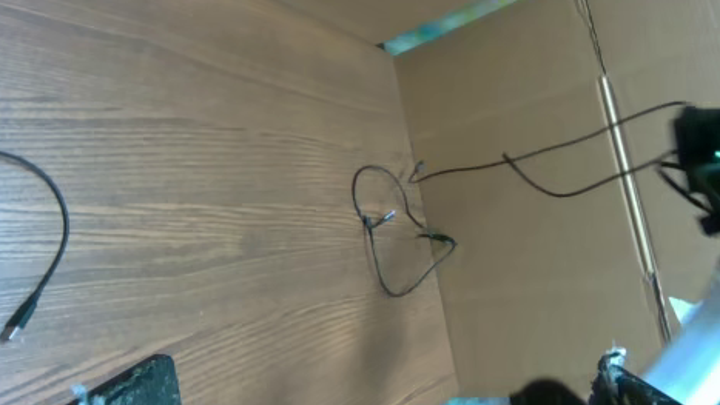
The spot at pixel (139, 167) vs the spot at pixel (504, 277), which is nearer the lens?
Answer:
Looks like the spot at pixel (139, 167).
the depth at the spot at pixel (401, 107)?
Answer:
47.0 in.
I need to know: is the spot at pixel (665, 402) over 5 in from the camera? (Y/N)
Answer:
N.
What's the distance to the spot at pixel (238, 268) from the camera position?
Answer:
28.0 in.
